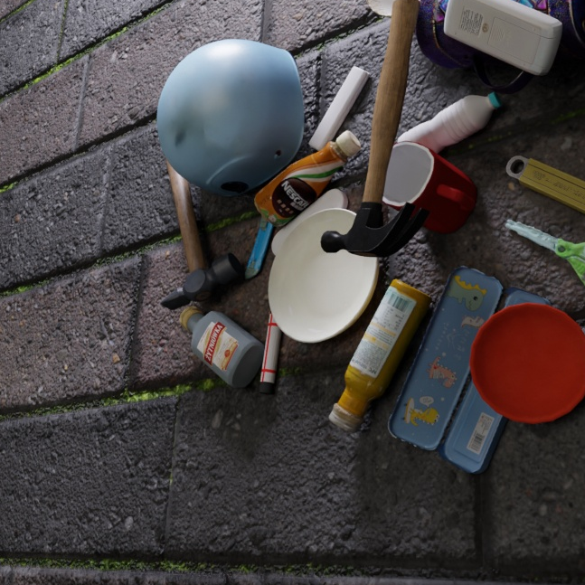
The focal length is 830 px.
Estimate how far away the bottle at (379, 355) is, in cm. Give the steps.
Edge pixels: (414, 287), (340, 429)
True size across the line of sight ~ 19.0 cm
Size in the image = sqrt((414 - 340)**2 + (429 - 287)**2) = 160 px
Distance = focal length * true size / size in the image = 830 * 19.0 / 160 = 98.6 cm
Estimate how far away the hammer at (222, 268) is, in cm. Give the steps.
Edge pixels: (171, 166), (165, 308)
True size across the line of sight ~ 22.2 cm
Size in the image = sqrt((171 - 165)**2 + (308 - 166)**2) = 142 px
Distance = focal length * true size / size in the image = 830 * 22.2 / 142 = 129.8 cm
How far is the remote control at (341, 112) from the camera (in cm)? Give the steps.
Edge pixels: (362, 69), (315, 150)
True size across the line of sight ~ 13.4 cm
Size in the image = sqrt((362 - 315)**2 + (150 - 69)**2) = 94 px
Distance = focal length * true size / size in the image = 830 * 13.4 / 94 = 118.3 cm
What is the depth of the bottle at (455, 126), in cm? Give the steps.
Edge pixels: (400, 142), (492, 92)
True size across the line of sight ~ 13.0 cm
Size in the image = sqrt((492 - 400)**2 + (142 - 92)**2) = 105 px
Distance = focal length * true size / size in the image = 830 * 13.0 / 105 = 102.8 cm
